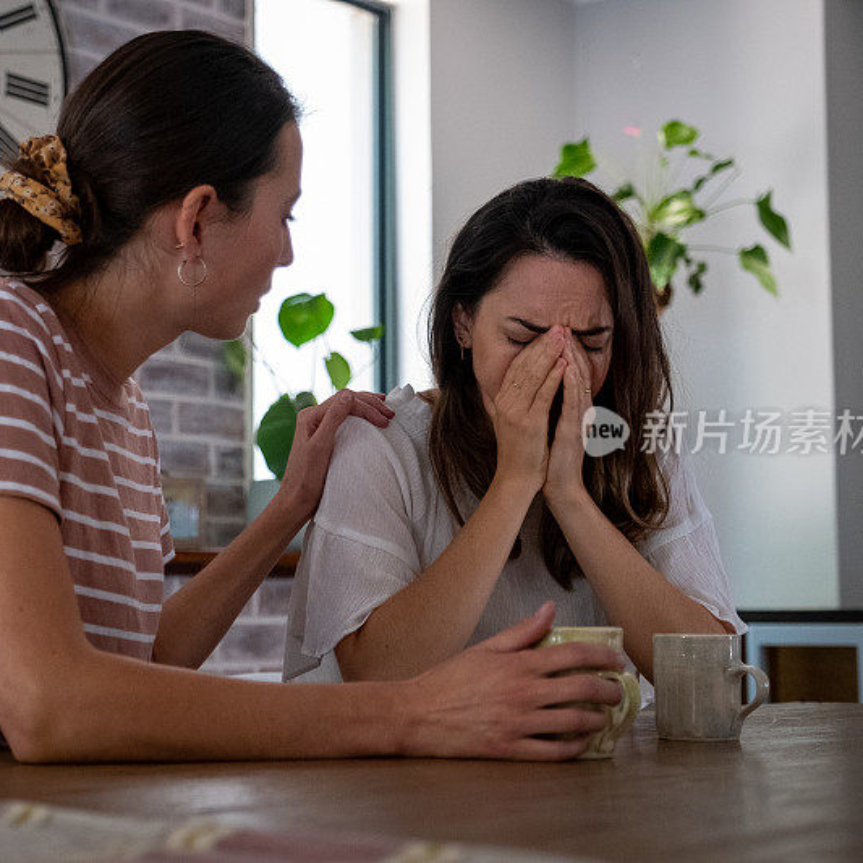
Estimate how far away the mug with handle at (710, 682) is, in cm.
118.1
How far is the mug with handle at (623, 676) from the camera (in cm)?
103.1
